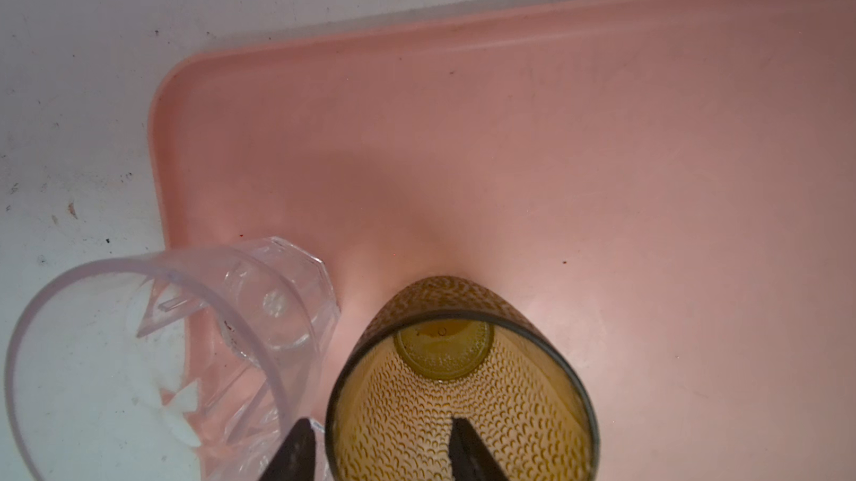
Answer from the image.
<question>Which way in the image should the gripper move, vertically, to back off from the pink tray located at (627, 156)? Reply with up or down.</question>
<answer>down</answer>
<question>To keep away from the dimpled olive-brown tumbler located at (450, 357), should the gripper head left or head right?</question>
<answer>left</answer>
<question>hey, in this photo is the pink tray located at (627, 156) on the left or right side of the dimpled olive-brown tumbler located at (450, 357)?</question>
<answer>right</answer>
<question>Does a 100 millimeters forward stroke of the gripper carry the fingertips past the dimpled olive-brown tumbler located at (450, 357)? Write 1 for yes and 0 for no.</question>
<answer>1</answer>
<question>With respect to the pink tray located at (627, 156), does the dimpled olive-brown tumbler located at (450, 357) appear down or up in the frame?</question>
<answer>down</answer>
